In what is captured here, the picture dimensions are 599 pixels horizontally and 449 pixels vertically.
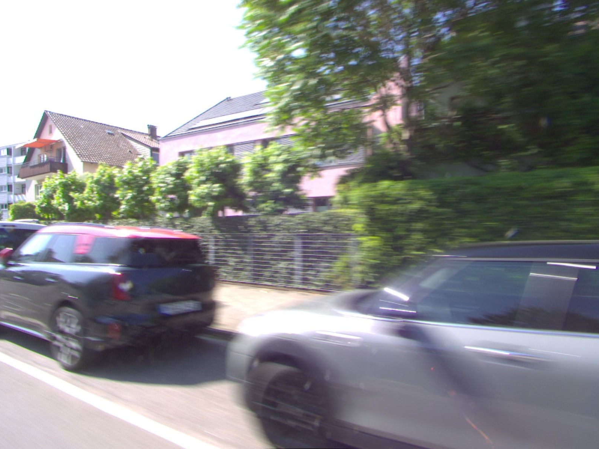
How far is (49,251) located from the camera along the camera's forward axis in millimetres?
4869

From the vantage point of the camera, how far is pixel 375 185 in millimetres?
7577

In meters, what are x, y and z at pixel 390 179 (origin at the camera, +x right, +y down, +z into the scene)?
(2.23, -1.07, 8.99)

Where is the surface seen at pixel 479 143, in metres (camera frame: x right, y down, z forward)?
(5.04, -2.19, 10.20)

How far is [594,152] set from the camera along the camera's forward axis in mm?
7848

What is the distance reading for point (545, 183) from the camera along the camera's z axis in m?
5.77

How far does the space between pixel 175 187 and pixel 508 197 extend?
9119 mm

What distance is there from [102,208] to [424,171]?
1168 centimetres

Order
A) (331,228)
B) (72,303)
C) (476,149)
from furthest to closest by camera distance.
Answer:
(476,149)
(331,228)
(72,303)

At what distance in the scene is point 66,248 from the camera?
470 cm

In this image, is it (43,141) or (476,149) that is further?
(43,141)

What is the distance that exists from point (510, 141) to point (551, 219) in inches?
185

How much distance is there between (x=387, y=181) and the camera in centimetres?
896

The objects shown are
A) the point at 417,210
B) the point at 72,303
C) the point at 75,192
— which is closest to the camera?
the point at 72,303

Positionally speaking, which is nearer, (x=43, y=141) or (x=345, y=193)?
(x=345, y=193)

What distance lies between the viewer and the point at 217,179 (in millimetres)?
10190

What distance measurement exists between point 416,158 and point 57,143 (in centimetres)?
3420

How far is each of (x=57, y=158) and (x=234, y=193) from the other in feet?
99.8

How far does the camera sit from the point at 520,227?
5898mm

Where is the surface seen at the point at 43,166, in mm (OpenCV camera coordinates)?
(-21467, -4661, 31652)

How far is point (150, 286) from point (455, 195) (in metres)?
5.17

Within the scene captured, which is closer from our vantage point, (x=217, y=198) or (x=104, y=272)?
(x=104, y=272)

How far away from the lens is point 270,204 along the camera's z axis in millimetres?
9204
